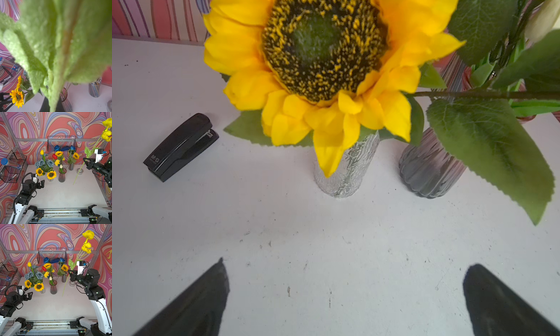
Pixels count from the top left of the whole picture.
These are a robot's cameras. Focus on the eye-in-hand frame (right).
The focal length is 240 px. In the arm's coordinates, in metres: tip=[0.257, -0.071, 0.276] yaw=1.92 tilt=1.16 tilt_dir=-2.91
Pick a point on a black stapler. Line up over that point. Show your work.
Black stapler: pixel (180, 147)
Where the gripper would land: (290, 324)
Error right in the picture ≈ -0.186 m
Error up in the picture ≈ 0.193 m
Picture right, in the arm's axes = (cos(yaw), sin(yaw)) = (cos(1.92), sin(1.92)) = (-0.342, 0.940)
Picture up, in the arm's axes = (-sin(yaw), cos(yaw)) = (-0.940, -0.342)
Move = error right × picture right + error up × picture up = -0.186 × (-0.342, 0.940) + 0.193 × (-0.940, -0.342) = (-0.118, -0.241) m
New position = tip + move = (0.257, -0.071) + (-0.118, -0.241) = (0.139, -0.312) m
Distance to move = √((-0.118)² + (-0.241)²) = 0.268 m
Lined up already (within 0.02 m)? 0.268 ≥ 0.02, so no
